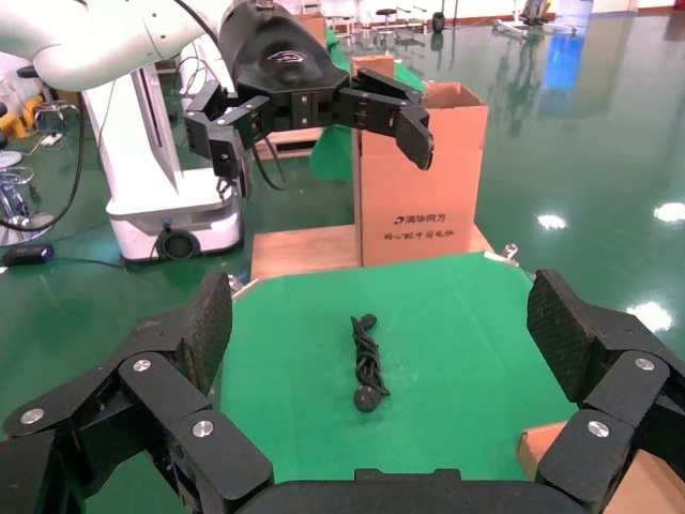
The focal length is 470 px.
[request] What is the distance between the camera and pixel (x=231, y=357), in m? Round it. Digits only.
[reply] 0.8
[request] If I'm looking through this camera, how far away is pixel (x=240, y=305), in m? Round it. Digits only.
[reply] 0.9
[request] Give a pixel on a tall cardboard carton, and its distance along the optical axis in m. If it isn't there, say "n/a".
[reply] (x=420, y=182), 1.5 meters
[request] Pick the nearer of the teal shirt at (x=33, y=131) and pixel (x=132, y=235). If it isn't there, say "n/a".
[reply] n/a
